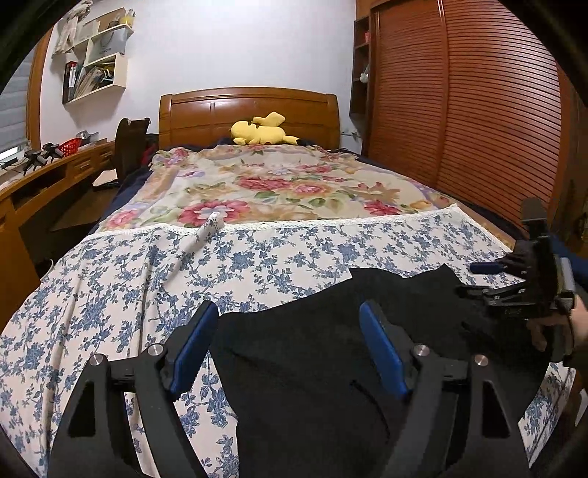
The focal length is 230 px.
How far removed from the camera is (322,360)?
22.3cm

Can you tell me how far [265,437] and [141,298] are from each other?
254 millimetres

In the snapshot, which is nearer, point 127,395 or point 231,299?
point 127,395

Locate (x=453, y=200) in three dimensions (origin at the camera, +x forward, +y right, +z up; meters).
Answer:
(0.671, 0.621, 0.179)

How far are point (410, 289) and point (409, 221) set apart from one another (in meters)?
0.331

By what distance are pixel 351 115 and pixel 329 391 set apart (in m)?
2.019

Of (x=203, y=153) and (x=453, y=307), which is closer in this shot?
(x=453, y=307)

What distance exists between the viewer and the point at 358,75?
1.428 metres

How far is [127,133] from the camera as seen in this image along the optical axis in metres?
0.756

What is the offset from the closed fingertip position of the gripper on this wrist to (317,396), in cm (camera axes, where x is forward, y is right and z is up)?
(5.7, 2.9, -11.1)

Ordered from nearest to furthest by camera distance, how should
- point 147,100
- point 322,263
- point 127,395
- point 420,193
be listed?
1. point 127,395
2. point 322,263
3. point 420,193
4. point 147,100

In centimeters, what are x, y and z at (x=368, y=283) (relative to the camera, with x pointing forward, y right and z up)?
(34.6, 12.9, -5.7)

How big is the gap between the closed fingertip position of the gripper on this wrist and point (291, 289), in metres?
0.227

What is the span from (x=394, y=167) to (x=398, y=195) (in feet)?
2.002

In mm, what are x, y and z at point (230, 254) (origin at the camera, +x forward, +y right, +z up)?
(424, -109, -13)

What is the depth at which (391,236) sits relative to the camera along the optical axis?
1.712 feet

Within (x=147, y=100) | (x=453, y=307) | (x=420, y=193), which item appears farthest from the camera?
(x=147, y=100)

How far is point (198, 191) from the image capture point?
73.0cm

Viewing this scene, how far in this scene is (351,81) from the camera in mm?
1511

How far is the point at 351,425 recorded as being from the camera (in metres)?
0.161

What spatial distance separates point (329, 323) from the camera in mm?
272

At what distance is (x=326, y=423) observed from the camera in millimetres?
166

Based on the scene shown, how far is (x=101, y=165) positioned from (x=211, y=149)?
2.629ft

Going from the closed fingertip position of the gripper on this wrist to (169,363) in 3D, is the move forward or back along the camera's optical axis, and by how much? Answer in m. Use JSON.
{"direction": "back", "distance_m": 0.064}

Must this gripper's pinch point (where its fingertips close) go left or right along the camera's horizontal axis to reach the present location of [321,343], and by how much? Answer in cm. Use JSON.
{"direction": "right", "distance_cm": 4.0}

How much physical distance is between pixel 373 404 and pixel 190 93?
1832mm

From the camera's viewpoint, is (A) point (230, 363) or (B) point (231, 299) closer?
(A) point (230, 363)
